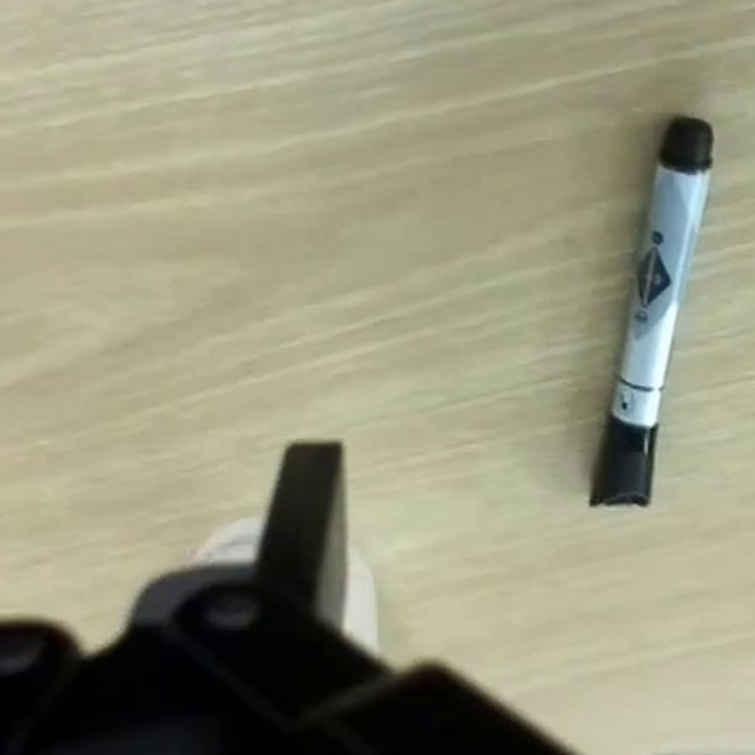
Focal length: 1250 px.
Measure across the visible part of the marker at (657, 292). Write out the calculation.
Actual size ≈ 12.8 cm
Edge pixels: (619, 503), (690, 117)
Size in the image = √((690 - 619)² + (503 - 117)²) = 392 px
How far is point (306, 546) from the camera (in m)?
0.130
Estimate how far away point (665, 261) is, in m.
0.377
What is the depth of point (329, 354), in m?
0.410
